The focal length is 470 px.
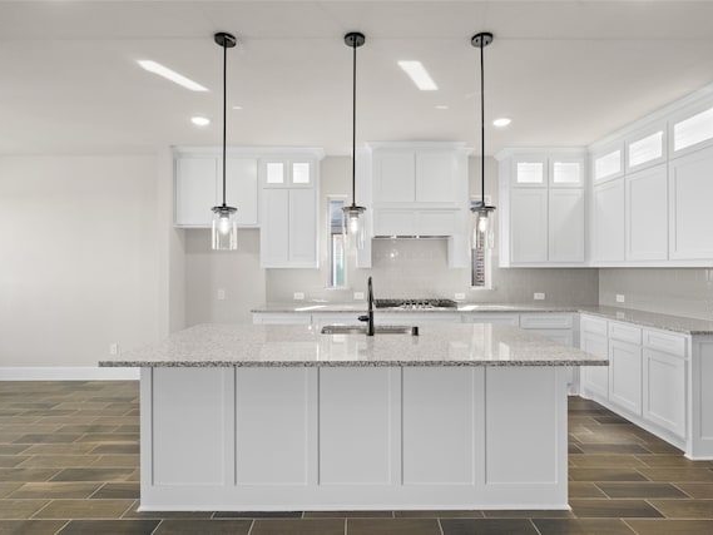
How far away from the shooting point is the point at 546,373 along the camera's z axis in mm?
2480

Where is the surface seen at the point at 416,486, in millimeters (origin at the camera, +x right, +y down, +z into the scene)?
(320, 1170, 2504)

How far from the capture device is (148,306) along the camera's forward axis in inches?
211

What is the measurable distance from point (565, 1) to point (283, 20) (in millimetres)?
1430

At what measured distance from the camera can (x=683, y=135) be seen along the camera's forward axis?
3.61 metres

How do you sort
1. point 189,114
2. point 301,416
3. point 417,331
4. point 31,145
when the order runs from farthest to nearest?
point 31,145
point 189,114
point 417,331
point 301,416

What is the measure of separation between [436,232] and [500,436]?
2.83 m

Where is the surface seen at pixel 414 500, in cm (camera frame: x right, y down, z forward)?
(31, 124, 251)

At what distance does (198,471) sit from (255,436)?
358 millimetres

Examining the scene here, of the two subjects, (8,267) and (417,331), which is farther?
(8,267)

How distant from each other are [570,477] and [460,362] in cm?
148

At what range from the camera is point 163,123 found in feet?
13.8

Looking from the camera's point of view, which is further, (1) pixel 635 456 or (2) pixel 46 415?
(2) pixel 46 415

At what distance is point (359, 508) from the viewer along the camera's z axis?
2.50 metres

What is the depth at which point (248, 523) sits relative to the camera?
94.4 inches

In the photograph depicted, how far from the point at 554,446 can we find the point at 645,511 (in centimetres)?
63

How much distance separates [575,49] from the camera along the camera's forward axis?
2.82 meters

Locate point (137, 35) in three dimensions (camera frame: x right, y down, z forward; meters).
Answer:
(-1.24, -1.31, 2.64)

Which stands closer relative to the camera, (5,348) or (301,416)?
(301,416)

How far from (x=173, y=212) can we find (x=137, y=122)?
1.17 metres

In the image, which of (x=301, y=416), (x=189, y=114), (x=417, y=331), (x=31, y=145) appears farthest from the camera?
(x=31, y=145)

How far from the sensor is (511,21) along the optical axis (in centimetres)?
251

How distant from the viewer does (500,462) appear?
97.9 inches
